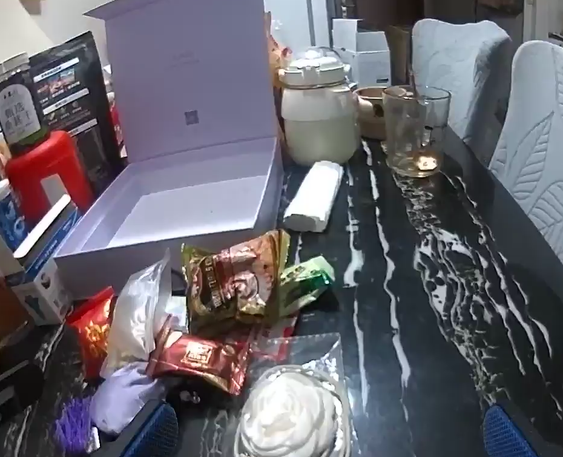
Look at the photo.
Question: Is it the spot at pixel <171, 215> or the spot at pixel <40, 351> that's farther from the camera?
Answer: The spot at pixel <171, 215>.

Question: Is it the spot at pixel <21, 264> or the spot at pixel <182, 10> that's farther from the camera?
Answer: The spot at pixel <182, 10>.

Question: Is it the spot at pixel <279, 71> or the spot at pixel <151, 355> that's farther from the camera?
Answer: The spot at pixel <279, 71>.

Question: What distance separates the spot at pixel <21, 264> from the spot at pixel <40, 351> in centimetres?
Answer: Approx. 9.0 cm.

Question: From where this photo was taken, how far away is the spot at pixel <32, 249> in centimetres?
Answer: Approx. 31.1 cm.

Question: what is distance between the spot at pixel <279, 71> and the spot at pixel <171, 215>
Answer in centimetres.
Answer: Approx. 23.5 cm.

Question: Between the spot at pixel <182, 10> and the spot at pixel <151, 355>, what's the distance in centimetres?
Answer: Approx. 41.8 cm.

